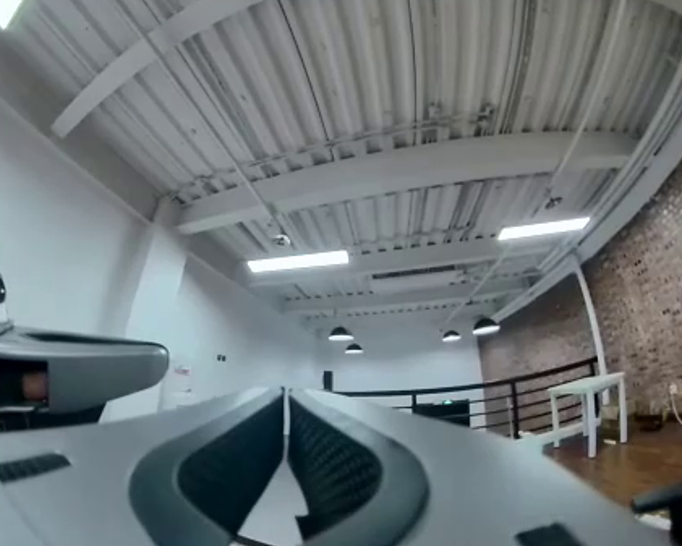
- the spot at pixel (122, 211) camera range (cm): 186
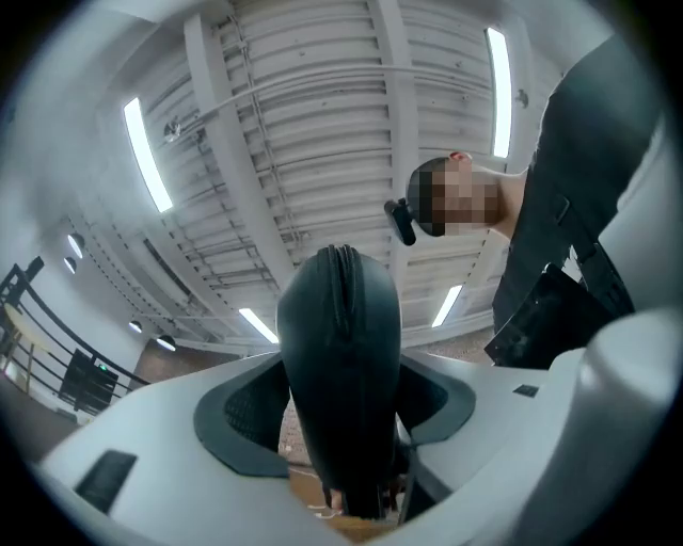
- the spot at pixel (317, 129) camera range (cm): 128
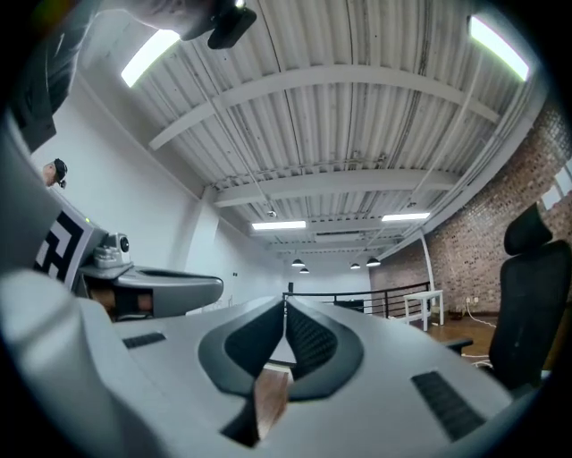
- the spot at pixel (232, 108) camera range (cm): 132
